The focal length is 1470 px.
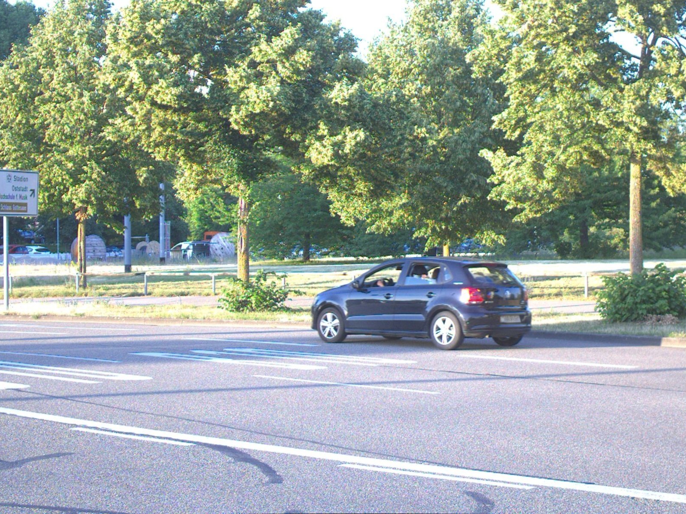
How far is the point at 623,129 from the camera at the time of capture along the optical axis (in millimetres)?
27236

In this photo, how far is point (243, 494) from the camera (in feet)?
29.6

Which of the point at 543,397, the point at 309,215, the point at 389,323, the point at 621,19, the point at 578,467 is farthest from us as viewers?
the point at 309,215

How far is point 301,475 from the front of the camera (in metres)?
9.88

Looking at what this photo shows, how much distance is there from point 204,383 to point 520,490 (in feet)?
25.2

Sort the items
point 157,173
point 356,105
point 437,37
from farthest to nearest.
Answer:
1. point 157,173
2. point 437,37
3. point 356,105

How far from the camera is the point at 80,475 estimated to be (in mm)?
9866

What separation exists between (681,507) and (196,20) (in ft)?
82.1

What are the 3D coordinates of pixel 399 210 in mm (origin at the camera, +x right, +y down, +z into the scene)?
(1595, -1308, 41377)

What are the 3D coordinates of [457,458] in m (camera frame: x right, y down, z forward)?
(0.84, 1.46, 10.73)

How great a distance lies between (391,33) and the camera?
4026cm

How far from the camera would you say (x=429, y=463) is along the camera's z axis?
10487 mm

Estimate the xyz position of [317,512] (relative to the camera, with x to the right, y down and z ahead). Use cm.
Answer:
(-15, 147, 846)

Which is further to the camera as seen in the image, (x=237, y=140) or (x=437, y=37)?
(x=437, y=37)

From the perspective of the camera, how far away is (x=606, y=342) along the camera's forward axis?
79.4 ft

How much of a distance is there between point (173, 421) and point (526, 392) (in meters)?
4.50

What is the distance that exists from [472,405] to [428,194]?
24929mm

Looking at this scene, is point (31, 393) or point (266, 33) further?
point (266, 33)

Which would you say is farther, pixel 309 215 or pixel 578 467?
pixel 309 215

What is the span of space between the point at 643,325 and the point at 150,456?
16954 millimetres

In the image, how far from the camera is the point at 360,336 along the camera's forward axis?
930 inches

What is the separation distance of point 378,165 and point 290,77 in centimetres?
305

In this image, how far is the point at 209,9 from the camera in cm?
3224
